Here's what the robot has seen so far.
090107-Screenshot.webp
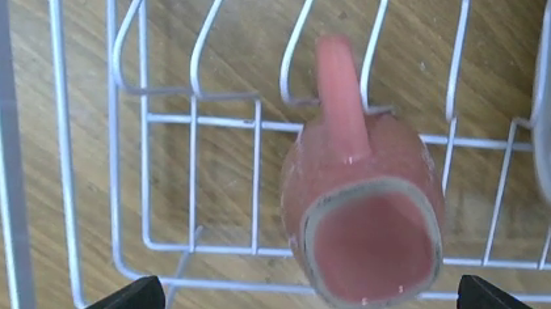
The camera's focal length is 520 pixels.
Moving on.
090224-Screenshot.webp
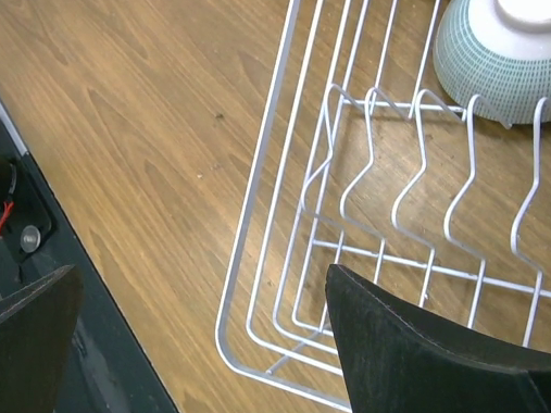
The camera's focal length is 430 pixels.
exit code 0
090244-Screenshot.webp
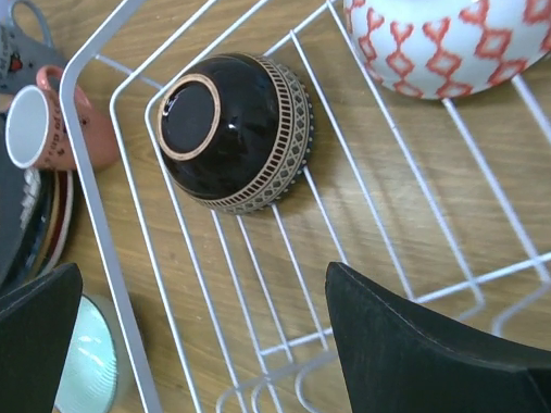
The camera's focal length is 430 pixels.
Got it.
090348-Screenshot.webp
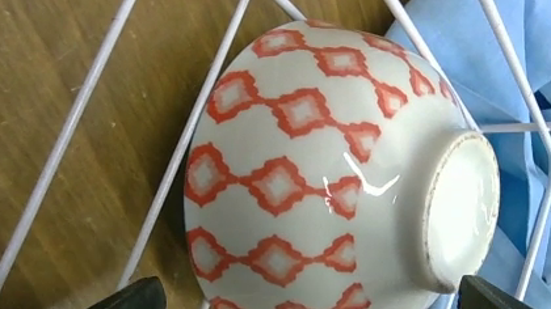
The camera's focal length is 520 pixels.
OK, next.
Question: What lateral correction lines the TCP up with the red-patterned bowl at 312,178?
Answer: right 0.002 meters

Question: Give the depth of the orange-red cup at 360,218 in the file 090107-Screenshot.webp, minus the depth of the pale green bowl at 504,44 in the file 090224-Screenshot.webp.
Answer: -0.078 meters

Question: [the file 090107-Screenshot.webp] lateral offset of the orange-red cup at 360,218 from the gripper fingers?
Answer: right 0.016 meters

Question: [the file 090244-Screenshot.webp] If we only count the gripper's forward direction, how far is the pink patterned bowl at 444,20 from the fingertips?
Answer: about 0.106 meters

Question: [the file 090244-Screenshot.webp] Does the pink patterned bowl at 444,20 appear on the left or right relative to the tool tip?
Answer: right

